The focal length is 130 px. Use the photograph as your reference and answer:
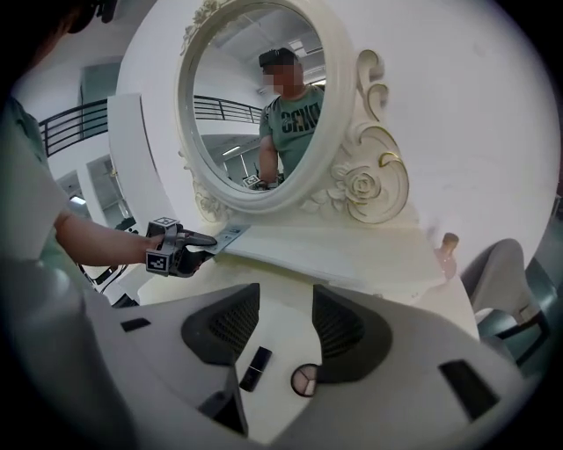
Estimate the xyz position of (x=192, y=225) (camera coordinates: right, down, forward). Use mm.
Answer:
(-528, 19, 675)

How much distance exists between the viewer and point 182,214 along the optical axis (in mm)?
711

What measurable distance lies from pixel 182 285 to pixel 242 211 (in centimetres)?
33.2

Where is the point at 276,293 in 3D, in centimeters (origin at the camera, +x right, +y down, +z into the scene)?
(-1.7, 16.2, 28.1)

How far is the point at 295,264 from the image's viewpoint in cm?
22.6

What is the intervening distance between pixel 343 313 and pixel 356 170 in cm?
22.0

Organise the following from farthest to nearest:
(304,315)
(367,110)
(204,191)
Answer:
(204,191), (304,315), (367,110)

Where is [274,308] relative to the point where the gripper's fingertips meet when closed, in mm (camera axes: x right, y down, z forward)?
(-14, 126, 141)

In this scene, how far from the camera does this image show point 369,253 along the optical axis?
20.0 cm

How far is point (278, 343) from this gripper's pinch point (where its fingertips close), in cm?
17.1

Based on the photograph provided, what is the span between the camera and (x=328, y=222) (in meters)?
0.286

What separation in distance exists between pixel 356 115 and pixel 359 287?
0.272 metres

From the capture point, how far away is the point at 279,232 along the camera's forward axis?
1.140ft

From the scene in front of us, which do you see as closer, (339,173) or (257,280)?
(339,173)

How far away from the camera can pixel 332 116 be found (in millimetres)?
173

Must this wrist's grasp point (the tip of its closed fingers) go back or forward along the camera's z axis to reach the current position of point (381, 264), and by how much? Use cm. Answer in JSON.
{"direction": "forward", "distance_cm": 6.4}

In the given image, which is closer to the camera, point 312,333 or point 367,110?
point 367,110

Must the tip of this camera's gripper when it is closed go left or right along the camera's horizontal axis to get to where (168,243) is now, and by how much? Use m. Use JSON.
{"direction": "left", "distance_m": 0.245}

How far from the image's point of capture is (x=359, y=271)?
0.574ft

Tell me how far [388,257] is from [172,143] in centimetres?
85.2

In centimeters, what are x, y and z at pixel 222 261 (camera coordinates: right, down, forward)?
(-22.1, 14.0, 43.7)

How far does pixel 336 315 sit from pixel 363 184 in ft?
0.684

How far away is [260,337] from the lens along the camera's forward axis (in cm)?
19.4

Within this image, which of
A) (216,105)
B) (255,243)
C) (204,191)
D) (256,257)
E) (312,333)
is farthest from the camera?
(216,105)

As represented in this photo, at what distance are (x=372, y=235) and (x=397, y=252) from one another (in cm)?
6.2

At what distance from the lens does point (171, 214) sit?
0.790m
